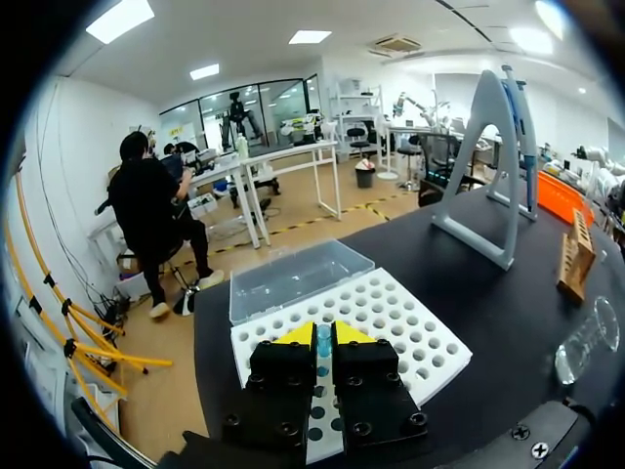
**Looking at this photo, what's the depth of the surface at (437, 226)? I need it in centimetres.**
Somewhere near 33.1 centimetres.

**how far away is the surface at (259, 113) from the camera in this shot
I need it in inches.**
Its depth is about 175.7 inches.

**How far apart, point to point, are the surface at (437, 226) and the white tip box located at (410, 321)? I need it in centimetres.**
Estimated: 26.3 centimetres.

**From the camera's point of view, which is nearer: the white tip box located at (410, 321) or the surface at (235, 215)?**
The white tip box located at (410, 321).

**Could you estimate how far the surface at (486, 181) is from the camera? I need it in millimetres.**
Looks like 2647 millimetres.

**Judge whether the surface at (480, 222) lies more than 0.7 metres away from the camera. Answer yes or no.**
No.

